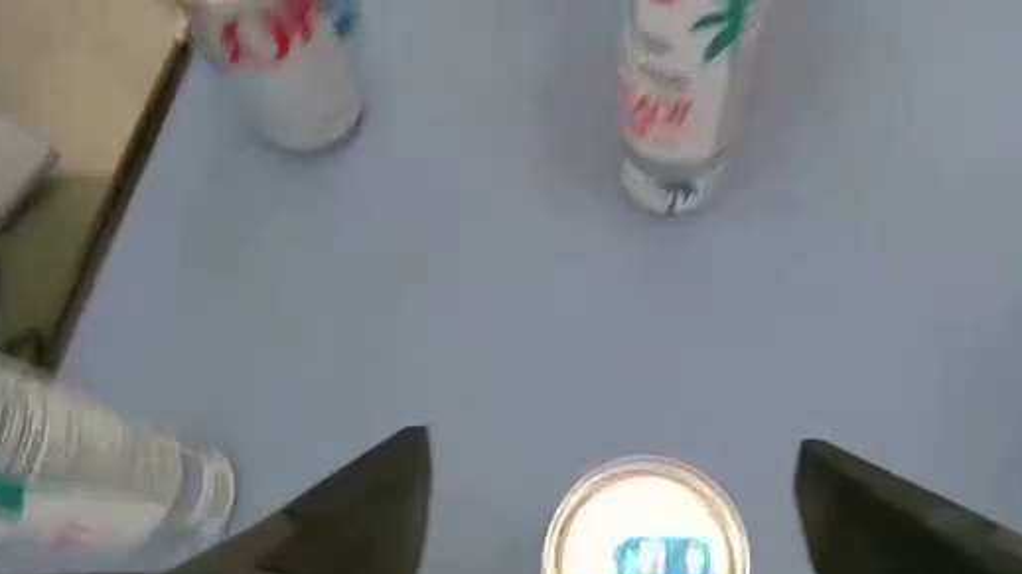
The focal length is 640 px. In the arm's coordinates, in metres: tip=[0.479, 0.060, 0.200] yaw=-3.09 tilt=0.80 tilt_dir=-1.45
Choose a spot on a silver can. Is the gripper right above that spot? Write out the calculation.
Silver can: at (644, 555)
Going straight down, the gripper lands at: (621, 531)
Offset right in the image ≈ 0.005 m
Offset up in the image ≈ -0.007 m
Image right, in the arm's axes = (cos(yaw), sin(yaw)) = (cos(-3.09), sin(-3.09)) = (-0.999, -0.052)
Image up, in the arm's axes = (-sin(yaw), cos(yaw)) = (0.052, -0.999)
Move = offset right · image right + offset up · image up = 0.005 · (-0.999, -0.052) + (-0.007) · (0.052, -0.999) = (-0.005, 0.007) m
New position = tip + move = (0.479, 0.060) + (-0.005, 0.007) = (0.474, 0.067) m
Length of the move = √((-0.005)² + 0.007²) = 0.009 m
Lined up (within 0.02 m)? 0.009 < 0.02, so yes
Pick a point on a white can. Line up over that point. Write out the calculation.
White can: at (271, 42)
Going straight down, the gripper lands at: (621, 531)
Offset right in the image ≈ -0.161 m
Offset up in the image ≈ 0.238 m
Image right, in the arm's axes = (cos(yaw), sin(yaw)) = (cos(-3.09), sin(-3.09)) = (-0.999, -0.052)
Image up, in the arm's axes = (-sin(yaw), cos(yaw)) = (0.052, -0.999)
Move = offset right · image right + offset up · image up = -0.161 · (-0.999, -0.052) + 0.238 · (0.052, -0.999) = (0.173, -0.229) m
New position = tip + move = (0.479, 0.060) + (0.173, -0.229) = (0.652, -0.169) m
Length of the move = √(0.173² + (-0.229)²) = 0.287 m
Already lined up (within 0.02 m)? 0.287 ≥ 0.02, so no
